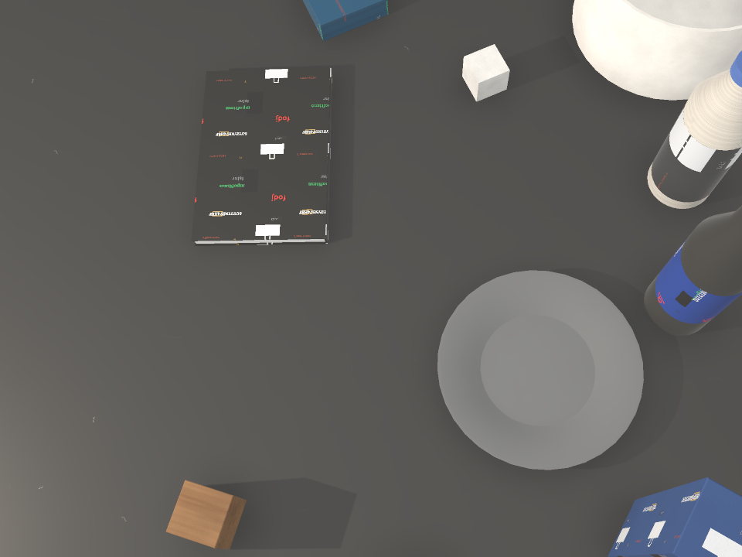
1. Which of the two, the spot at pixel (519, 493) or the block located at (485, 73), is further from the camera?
the block located at (485, 73)
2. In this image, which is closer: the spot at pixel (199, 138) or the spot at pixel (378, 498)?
the spot at pixel (378, 498)
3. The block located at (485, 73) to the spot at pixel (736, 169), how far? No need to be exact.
0.26 m
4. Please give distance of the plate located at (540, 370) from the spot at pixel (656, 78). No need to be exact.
0.31 m
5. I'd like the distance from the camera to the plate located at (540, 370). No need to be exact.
0.73 m
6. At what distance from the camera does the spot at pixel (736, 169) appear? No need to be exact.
0.78 m
